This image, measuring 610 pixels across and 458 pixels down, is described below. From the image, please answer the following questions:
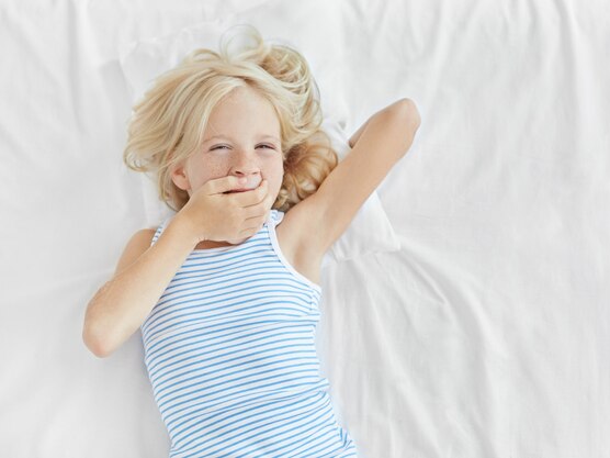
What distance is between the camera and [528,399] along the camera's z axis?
1.39 m

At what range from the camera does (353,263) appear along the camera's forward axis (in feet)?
4.90

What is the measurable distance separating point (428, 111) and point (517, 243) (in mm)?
320

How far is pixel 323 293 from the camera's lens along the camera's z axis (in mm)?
1474

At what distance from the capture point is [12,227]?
1.54 m

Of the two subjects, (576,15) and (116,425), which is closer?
(116,425)

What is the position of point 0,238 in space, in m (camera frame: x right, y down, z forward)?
(-0.58, 0.02, 1.53)

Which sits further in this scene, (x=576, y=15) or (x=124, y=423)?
(x=576, y=15)

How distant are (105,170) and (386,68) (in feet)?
1.99

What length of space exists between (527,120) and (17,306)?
3.41 feet

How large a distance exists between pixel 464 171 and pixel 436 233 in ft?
0.46

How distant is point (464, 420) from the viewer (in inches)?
54.7

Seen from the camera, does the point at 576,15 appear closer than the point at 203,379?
No

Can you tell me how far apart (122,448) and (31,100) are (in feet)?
2.42

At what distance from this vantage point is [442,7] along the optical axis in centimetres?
167

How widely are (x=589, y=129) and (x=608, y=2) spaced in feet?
0.99

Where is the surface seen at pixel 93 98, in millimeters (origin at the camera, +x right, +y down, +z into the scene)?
(-434, -268, 1636)

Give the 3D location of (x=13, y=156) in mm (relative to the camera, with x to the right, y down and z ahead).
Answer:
(-582, -145, 1592)

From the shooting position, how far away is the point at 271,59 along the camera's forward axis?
59.1 inches

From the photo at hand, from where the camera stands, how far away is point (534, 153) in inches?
61.0

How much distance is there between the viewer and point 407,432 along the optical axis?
54.5 inches
